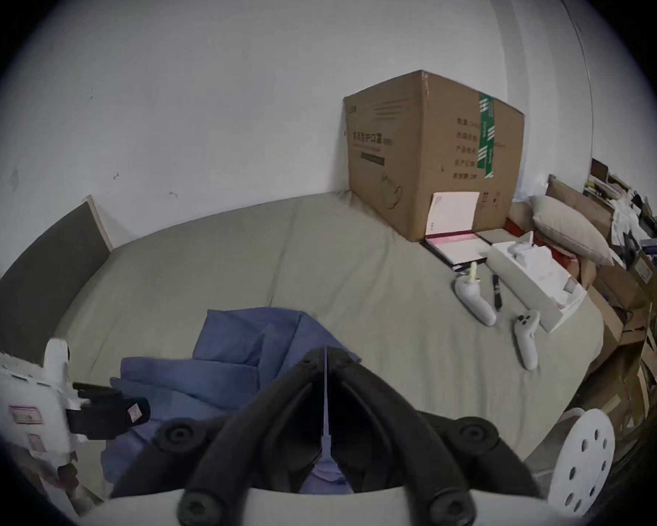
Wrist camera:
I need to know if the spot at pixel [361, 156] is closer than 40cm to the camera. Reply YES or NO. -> NO
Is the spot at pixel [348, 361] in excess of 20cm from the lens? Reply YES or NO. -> NO
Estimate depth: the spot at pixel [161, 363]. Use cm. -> It's roughly 27.5cm from the lens.
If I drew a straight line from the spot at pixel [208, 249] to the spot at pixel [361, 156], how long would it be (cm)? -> approx 71.8cm
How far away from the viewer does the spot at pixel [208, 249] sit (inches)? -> The depth is 25.2in.
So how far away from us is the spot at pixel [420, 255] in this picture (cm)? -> Roughly 54.0cm from the viewpoint.
